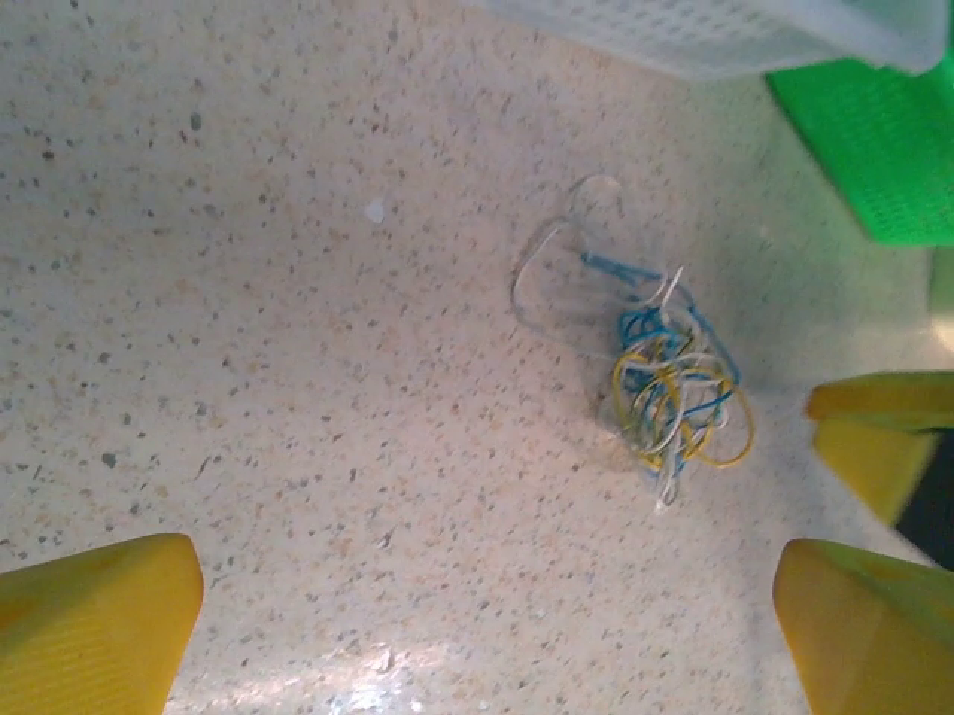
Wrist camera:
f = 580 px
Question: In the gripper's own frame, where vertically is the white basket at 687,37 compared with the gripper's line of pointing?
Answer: 3.2 inches up

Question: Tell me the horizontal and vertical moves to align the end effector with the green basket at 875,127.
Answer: 9.0 inches to the right and 1.6 inches up

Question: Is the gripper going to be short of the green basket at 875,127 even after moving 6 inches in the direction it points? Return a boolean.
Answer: true

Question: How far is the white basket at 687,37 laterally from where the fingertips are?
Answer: 3.3 inches to the right

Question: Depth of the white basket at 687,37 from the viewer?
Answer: around 9.5 inches

